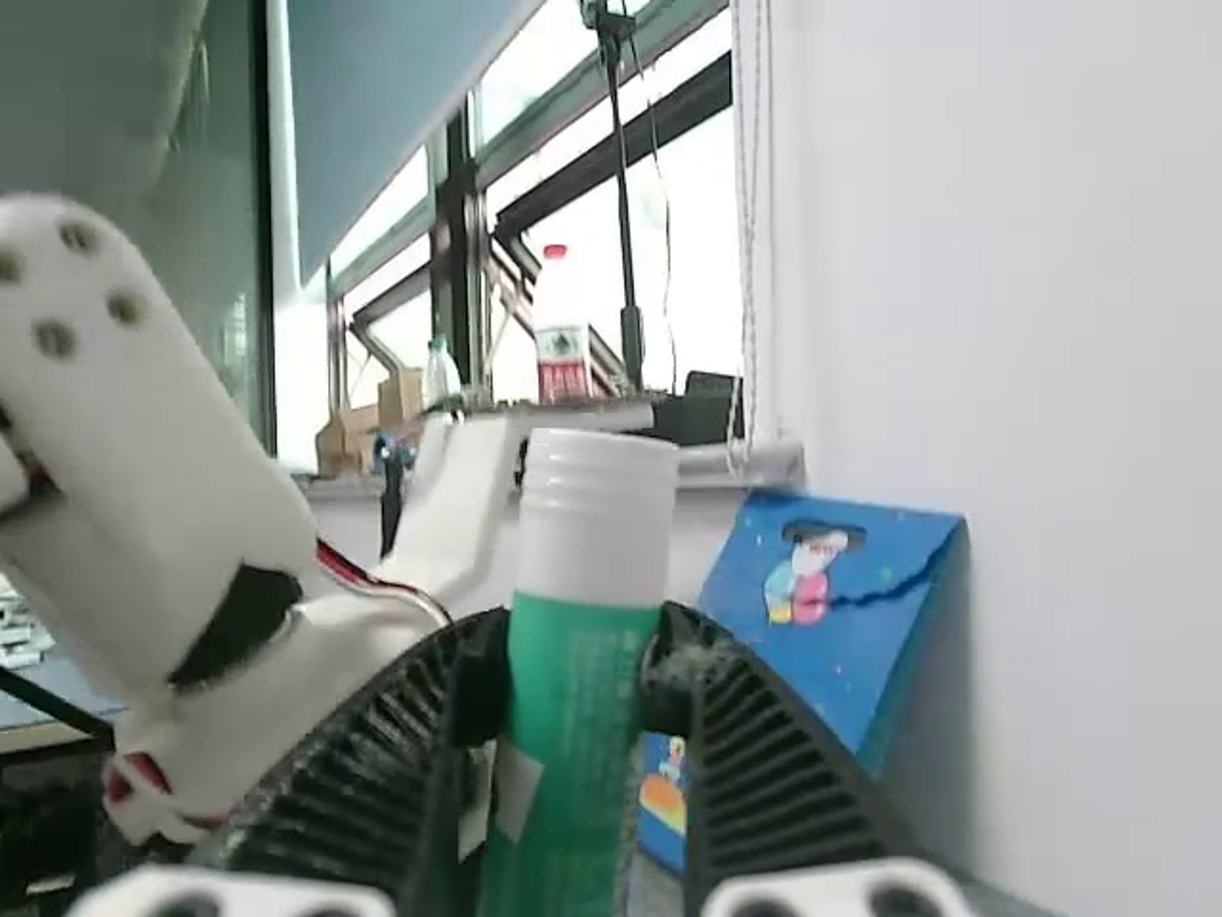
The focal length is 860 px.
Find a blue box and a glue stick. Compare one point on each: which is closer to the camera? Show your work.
Blue box: at (825, 583), depth: about 56.1 cm
Glue stick: at (596, 488), depth: about 10.9 cm
Comparison: 10.9 < 56.1
Answer: glue stick
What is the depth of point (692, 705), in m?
0.11
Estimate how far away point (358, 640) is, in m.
0.15
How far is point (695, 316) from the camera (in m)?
0.94
